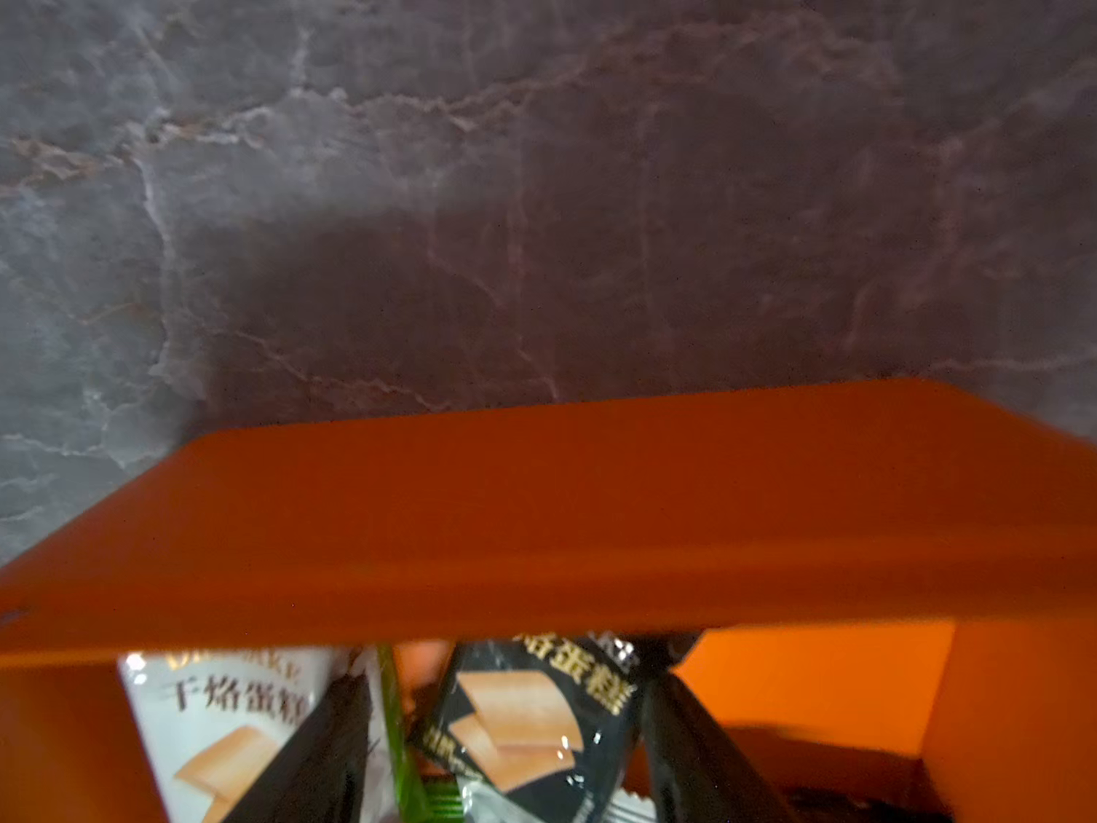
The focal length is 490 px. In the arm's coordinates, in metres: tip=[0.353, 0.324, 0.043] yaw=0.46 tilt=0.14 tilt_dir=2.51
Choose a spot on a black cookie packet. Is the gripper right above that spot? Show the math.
Black cookie packet: pixel (530, 726)
Going straight down, the gripper lands at: (506, 656)
Offset right in the picture ~ 0.005 m
Offset up in the picture ~ -0.018 m
Picture right, in the arm's axes = (cos(yaw), sin(yaw)) = (cos(0.46), sin(0.46)) = (0.896, 0.444)
Picture up, in the arm's axes = (-sin(yaw), cos(yaw)) = (-0.444, 0.896)
Move = offset right * picture right + offset up * picture up = 0.005 * (0.896, 0.444) + (-0.018) * (-0.444, 0.896) = (0.012, -0.014) m
Goal = tip + move = (0.353, 0.324) + (0.012, -0.014) = (0.365, 0.310) m
Length of the move = sqrt(0.012**2 + (-0.014)**2) = 0.018 m
Lined up (within 0.02 m)? 0.018 < 0.02, so yes
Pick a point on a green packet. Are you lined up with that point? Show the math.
Green packet: pixel (428, 802)
Going straight down, the gripper lands at: (506, 656)
Offset right in the picture ~ -0.020 m
Offset up in the picture ~ -0.046 m
Picture right, in the arm's axes = (cos(yaw), sin(yaw)) = (cos(0.46), sin(0.46)) = (0.896, 0.444)
Picture up, in the arm's axes = (-sin(yaw), cos(yaw)) = (-0.444, 0.896)
Move = offset right * picture right + offset up * picture up = -0.020 * (0.896, 0.444) + (-0.046) * (-0.444, 0.896) = (0.003, -0.050) m
Goal = tip + move = (0.353, 0.324) + (0.003, -0.050) = (0.356, 0.274) m
Length of the move = sqrt(0.003**2 + (-0.050)**2) = 0.050 m
Lined up (within 0.02 m)? 0.050 >= 0.02, so no
